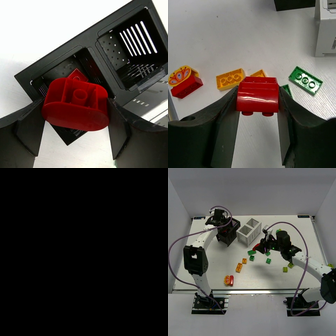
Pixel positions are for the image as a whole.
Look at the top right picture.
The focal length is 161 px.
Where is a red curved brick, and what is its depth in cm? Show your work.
Position in the image: (257, 94)
Endpoints: (237, 95), (278, 97)
Apparent size = √((278 - 237)² + (97 - 95)²) = 41 px
Physical size ≈ 3.2 cm
Depth = focal length · physical size / apparent size = 161 · 3.2 / 41 = 12.6 cm
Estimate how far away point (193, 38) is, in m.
0.451
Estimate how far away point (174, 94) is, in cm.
36.3
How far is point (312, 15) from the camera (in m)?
0.391
